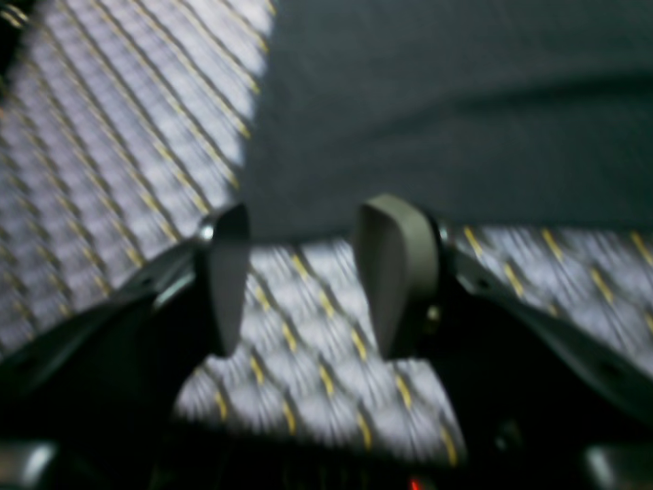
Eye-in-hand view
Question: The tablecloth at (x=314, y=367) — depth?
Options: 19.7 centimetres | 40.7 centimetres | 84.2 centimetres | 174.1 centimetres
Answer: 19.7 centimetres

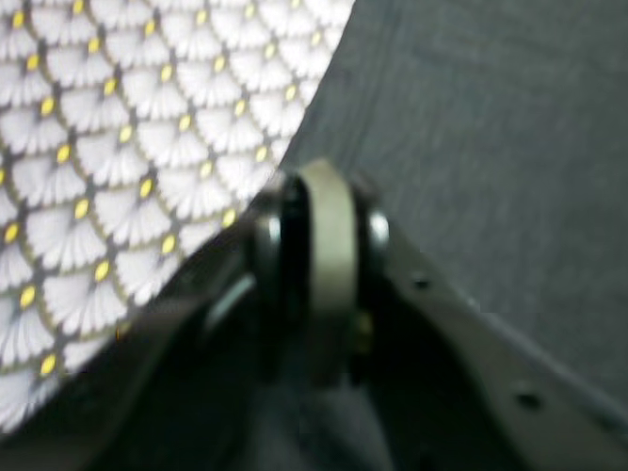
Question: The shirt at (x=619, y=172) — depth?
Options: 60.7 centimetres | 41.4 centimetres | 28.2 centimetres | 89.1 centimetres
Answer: 28.2 centimetres

